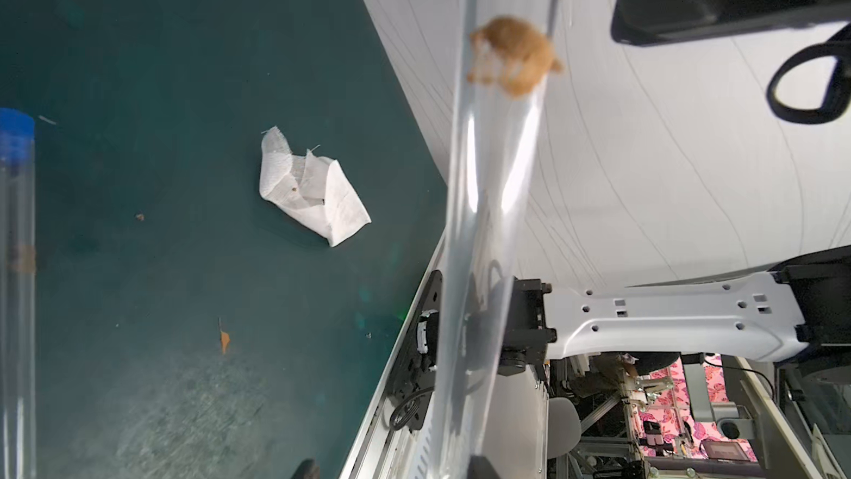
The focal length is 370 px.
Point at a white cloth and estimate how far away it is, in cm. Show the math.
Pixel: (306, 185)
Edge pixels: (262, 152), (364, 224)
Apparent size = sqrt((364 - 262)^2 + (224 - 152)^2) = 125 px
Real size ≈ 10.5 cm
Distance from the camera = focal length * real size / apparent size = 370 * 10.5 / 125 = 31.1 cm
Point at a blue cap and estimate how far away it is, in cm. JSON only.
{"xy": [12, 126], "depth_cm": 16.3}
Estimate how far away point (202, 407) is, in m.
0.222
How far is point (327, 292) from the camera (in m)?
0.330
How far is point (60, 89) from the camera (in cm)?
19.0
